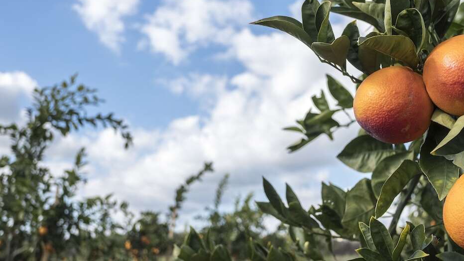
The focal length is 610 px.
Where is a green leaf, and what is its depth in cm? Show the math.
Pixel: (437, 166)
Endpoints: (428, 127), (446, 195)
Size in pixels = sqrt((446 - 428)^2 + (195 - 127)^2) = 70 px
Physical size: about 5.6 cm
Distance from the camera = focal length * physical size / size in pixels = 610 * 5.6 / 70 = 48.8 cm
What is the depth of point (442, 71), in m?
0.466
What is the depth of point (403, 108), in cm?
47.0
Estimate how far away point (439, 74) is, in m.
0.468
